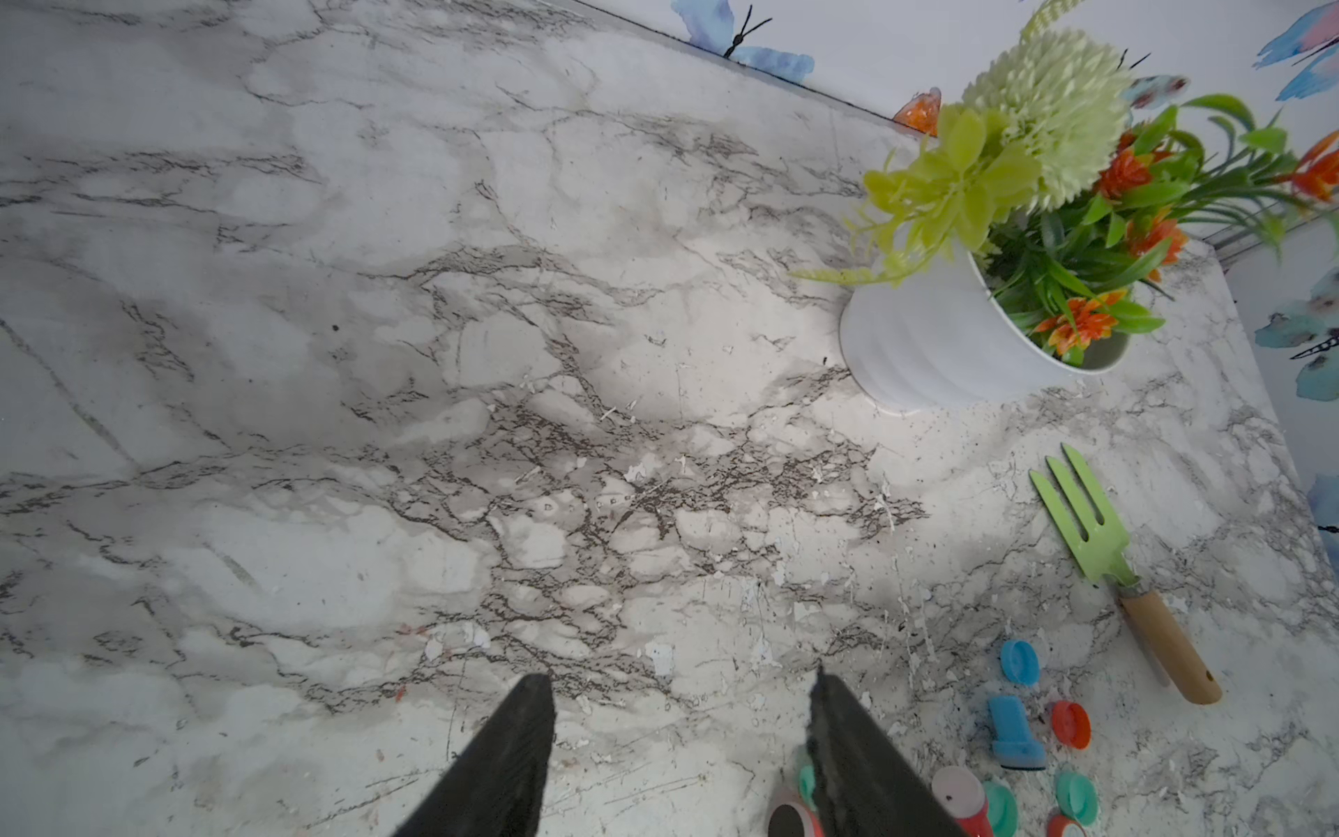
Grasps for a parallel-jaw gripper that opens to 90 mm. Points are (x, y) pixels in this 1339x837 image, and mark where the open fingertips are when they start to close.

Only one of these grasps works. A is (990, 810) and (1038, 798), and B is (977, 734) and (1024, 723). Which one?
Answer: B

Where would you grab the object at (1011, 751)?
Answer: [[965, 754], [1035, 720]]

